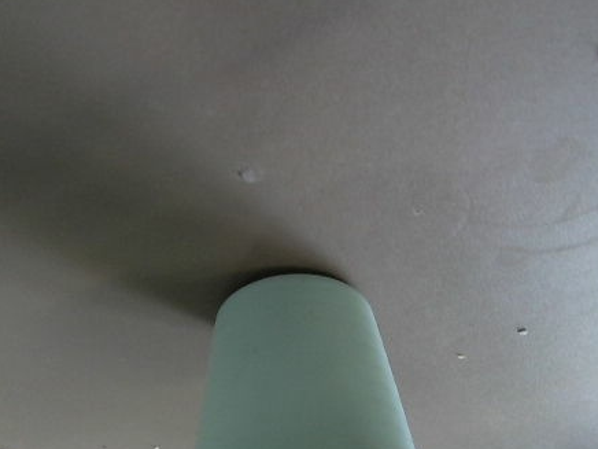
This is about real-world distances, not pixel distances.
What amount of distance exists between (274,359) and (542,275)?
0.101 m

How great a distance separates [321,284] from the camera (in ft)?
0.692

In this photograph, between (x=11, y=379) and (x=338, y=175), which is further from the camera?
(x=11, y=379)

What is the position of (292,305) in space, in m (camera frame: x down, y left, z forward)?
(0.026, 0.002, 0.202)

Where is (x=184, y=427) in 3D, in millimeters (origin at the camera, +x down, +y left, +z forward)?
(103, 58, 315)

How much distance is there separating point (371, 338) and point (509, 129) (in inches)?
3.08

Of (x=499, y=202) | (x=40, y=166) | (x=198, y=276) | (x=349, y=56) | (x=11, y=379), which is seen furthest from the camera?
(x=11, y=379)

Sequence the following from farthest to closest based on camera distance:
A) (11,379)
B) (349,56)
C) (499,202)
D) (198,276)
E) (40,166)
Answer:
(11,379)
(198,276)
(499,202)
(40,166)
(349,56)

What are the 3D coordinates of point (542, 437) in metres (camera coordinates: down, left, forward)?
(0.113, -0.129, 0.340)

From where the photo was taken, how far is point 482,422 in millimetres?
323

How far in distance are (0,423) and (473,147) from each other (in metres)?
0.263

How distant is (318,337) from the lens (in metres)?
0.193

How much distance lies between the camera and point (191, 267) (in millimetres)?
211

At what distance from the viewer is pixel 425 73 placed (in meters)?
0.156

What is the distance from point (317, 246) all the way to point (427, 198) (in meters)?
0.038

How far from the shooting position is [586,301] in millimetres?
238

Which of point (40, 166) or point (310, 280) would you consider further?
point (310, 280)

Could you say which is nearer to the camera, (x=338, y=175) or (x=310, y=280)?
(x=338, y=175)

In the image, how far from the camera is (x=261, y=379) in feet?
0.598

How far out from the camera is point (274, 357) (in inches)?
7.36

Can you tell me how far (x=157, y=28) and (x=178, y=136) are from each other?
0.032m

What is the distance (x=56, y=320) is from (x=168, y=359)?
5.0 centimetres

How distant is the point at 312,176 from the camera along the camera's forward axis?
0.181 m
